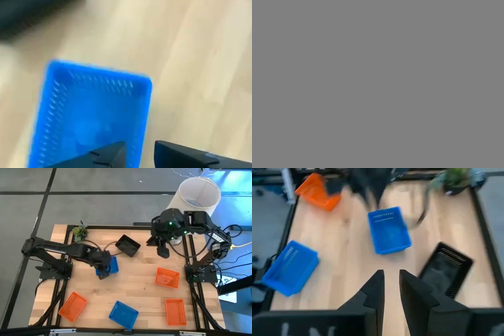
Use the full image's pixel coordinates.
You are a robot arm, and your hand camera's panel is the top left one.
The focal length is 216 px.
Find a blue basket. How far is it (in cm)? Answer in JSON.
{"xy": [84, 129], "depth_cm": 30.5}
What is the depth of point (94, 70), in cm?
24.7
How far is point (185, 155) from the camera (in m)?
0.073
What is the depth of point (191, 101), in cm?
31.9
